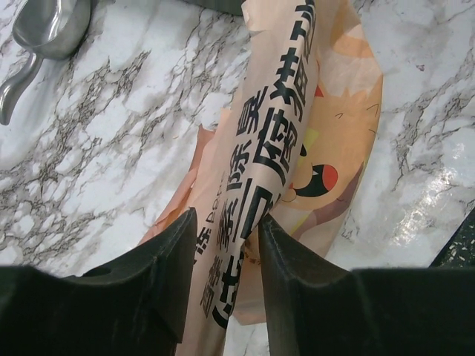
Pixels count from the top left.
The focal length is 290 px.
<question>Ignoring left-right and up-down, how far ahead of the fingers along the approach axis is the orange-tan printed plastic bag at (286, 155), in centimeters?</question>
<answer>1.6 centimeters.</answer>
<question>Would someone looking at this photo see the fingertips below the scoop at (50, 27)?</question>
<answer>Yes.</answer>
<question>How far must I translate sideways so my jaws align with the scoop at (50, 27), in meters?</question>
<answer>Left: 0.241 meters.</answer>
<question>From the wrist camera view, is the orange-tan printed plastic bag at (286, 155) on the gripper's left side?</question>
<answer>No.</answer>
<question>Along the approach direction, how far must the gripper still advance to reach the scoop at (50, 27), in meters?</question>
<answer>0.314 meters.</answer>
